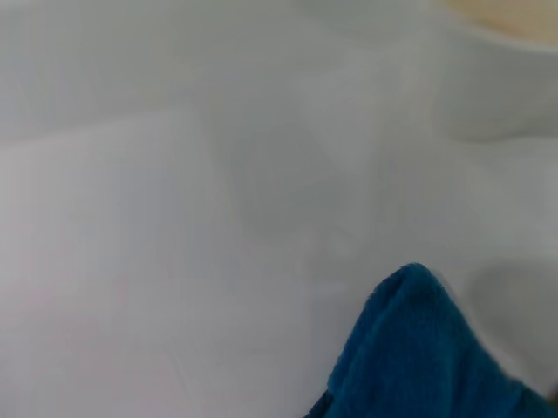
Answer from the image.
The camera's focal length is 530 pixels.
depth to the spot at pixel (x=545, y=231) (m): 0.23
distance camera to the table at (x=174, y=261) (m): 0.24
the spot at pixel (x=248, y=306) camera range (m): 0.24
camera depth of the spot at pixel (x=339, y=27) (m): 0.27
